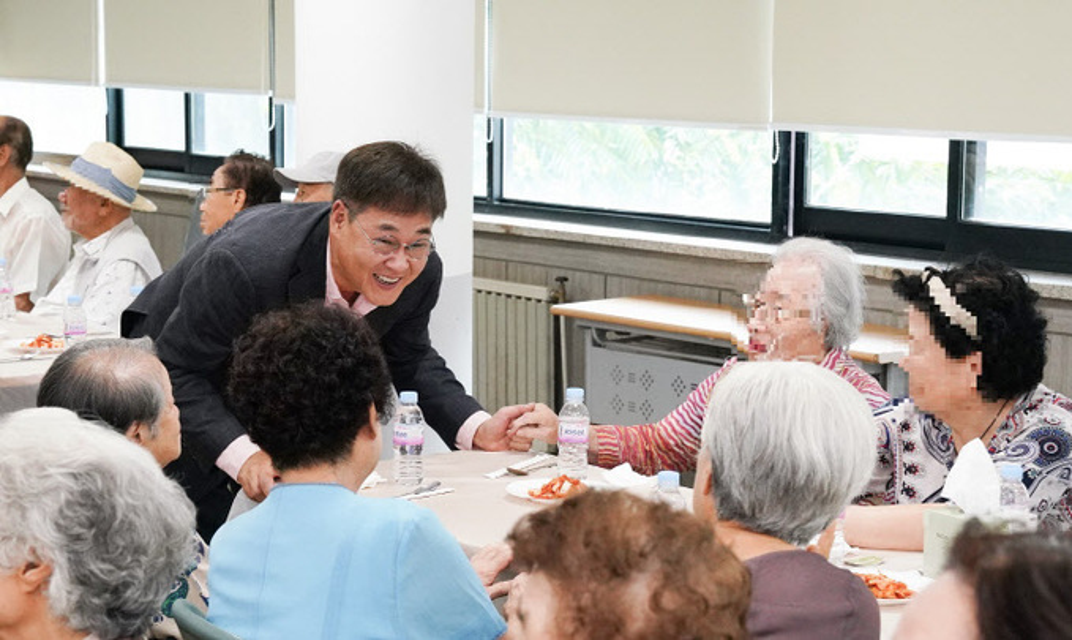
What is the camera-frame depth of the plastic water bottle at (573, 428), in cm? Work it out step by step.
Edge pixels: (575, 387), (571, 478)
Physical size parallel to the image plane ~ 22.6 cm
Apparent size = sqrt((575 - 571)**2 + (478 - 387)**2) = 91 px
Focal length ~ 1480 px
Distance = focal length * physical size / apparent size = 1480 * 22.6 / 91 = 367.6 cm
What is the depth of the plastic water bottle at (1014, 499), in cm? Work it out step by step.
Edge pixels: (1003, 462), (1022, 525)
Physical size parallel to the image plane ~ 12.8 cm
Apparent size = sqrt((1022 - 1003)**2 + (525 - 462)**2) = 66 px
Distance = focal length * physical size / apparent size = 1480 * 12.8 / 66 = 287.0 cm
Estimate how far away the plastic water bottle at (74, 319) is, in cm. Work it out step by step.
Edge pixels: (73, 294), (75, 342)
Physical size parallel to the image plane ~ 16.9 cm
Apparent size = sqrt((75 - 73)**2 + (342 - 294)**2) = 48 px
Distance = focal length * physical size / apparent size = 1480 * 16.9 / 48 = 521.1 cm
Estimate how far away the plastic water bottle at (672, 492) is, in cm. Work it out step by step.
Edge pixels: (669, 470), (677, 508)
Physical size parallel to the image plane ~ 8.2 cm
Apparent size = sqrt((677 - 669)**2 + (508 - 470)**2) = 39 px
Distance = focal length * physical size / apparent size = 1480 * 8.2 / 39 = 311.2 cm
